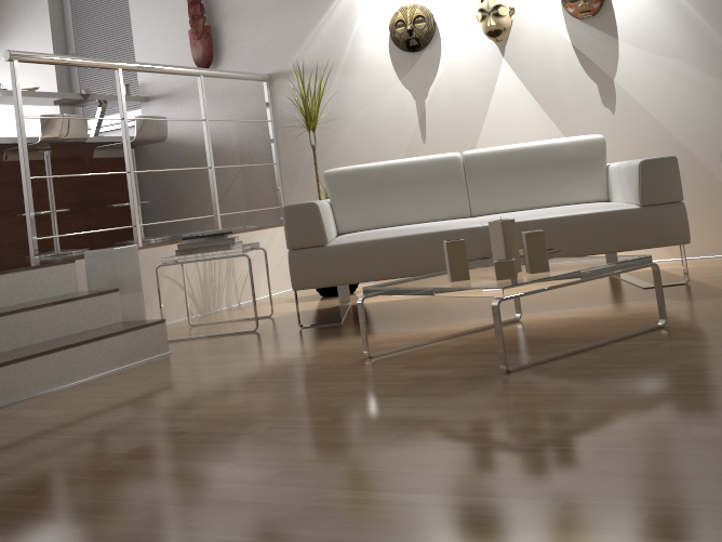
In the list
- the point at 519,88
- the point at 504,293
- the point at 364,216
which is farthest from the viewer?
the point at 519,88

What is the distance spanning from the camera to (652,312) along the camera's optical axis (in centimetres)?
372

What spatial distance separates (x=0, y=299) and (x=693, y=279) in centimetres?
310

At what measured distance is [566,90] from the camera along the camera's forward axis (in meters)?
5.53

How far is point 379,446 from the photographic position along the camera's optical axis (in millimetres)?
2270

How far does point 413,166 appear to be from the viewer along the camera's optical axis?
492cm

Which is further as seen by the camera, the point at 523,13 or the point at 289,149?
the point at 289,149

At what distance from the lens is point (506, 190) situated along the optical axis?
485 cm

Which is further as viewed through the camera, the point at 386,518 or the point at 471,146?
the point at 471,146

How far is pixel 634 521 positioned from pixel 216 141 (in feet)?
18.0

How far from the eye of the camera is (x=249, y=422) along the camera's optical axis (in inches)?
105

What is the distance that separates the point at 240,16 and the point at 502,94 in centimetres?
201

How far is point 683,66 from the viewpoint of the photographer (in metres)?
5.22

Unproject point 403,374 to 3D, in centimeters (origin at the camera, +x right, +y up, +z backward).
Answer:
(13, -32, -308)

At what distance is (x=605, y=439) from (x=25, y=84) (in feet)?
21.7

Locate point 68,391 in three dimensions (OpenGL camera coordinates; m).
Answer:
(-1.08, -0.44, -3.54)

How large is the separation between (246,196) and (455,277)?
364 centimetres

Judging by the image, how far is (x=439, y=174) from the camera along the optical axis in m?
4.89

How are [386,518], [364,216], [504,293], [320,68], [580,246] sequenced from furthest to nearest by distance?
[320,68]
[364,216]
[580,246]
[504,293]
[386,518]

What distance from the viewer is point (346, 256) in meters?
4.30

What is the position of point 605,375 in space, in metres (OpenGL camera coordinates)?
(0.67, -0.28, -2.72)

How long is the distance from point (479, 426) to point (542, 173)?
2.73 metres

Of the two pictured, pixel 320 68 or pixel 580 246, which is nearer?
pixel 580 246
